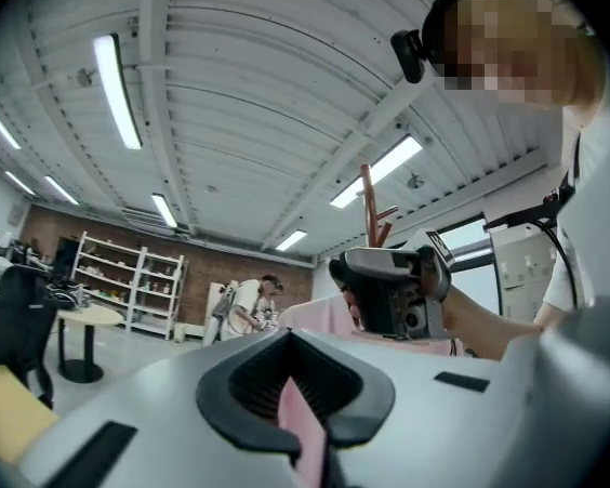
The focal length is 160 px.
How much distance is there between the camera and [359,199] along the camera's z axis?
2538 millimetres

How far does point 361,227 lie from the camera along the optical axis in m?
3.458

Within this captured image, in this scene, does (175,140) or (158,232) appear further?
(158,232)

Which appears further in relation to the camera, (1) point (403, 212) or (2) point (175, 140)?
(1) point (403, 212)

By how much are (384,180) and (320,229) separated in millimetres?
1799

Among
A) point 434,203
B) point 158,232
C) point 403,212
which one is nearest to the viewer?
point 434,203

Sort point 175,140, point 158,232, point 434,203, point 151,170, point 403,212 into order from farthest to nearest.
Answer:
1. point 158,232
2. point 403,212
3. point 434,203
4. point 151,170
5. point 175,140

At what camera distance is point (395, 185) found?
2183mm

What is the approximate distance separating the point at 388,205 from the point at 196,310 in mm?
4788

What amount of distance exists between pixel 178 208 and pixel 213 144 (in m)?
1.975

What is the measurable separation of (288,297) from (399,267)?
477.7cm

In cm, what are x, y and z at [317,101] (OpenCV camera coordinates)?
(13.0, -125.9, 120.0)

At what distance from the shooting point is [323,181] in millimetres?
1942

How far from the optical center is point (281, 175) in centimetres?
214.2

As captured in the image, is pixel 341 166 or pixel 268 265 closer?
pixel 341 166

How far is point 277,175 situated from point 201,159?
3.418 feet

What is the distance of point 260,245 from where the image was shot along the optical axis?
14.699 feet

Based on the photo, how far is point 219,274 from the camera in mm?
3938

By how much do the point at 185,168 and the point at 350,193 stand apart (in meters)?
2.277

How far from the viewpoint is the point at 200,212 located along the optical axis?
10.025 feet

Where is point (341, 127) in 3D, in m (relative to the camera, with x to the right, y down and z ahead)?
(0.372, -1.157, 1.439)

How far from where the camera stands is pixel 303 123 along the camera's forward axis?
1.423 meters

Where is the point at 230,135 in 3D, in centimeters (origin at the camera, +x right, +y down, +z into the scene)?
(-78.7, -119.9, 152.0)
